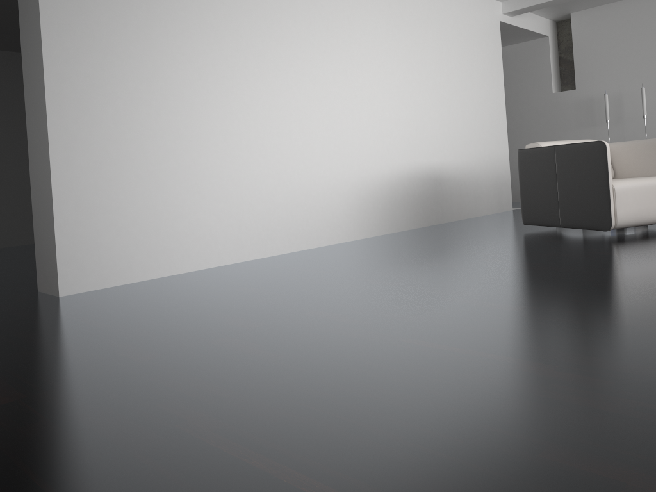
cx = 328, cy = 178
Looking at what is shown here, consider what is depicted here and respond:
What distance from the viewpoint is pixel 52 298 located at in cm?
298

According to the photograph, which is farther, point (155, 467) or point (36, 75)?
point (36, 75)

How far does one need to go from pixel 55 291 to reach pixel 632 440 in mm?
2853

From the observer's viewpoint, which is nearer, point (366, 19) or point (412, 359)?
point (412, 359)

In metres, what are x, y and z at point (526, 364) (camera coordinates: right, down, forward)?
(0.53, 0.50, 1.51)

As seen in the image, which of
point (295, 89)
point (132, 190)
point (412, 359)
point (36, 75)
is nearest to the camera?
point (412, 359)

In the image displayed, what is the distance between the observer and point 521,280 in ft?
8.53

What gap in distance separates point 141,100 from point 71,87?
0.42 meters

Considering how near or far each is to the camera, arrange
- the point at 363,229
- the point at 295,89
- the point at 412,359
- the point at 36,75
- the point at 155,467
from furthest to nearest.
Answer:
1. the point at 363,229
2. the point at 295,89
3. the point at 36,75
4. the point at 412,359
5. the point at 155,467

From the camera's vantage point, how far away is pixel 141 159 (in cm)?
339

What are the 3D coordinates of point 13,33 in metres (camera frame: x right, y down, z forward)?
(-3.27, -1.51, 5.87)

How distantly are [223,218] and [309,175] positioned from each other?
853 millimetres

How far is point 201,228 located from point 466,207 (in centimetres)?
327

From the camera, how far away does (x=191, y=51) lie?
145 inches

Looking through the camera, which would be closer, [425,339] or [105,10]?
[425,339]

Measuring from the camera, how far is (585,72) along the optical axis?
7.42m

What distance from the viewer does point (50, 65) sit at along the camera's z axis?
304 centimetres

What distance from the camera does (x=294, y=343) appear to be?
186cm

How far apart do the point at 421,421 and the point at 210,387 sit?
60cm

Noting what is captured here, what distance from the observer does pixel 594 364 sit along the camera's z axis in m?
1.47

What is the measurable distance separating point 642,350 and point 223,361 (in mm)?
1198

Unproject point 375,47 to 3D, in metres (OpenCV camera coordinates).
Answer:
(0.42, -1.17, 5.02)

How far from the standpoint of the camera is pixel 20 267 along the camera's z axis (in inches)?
175
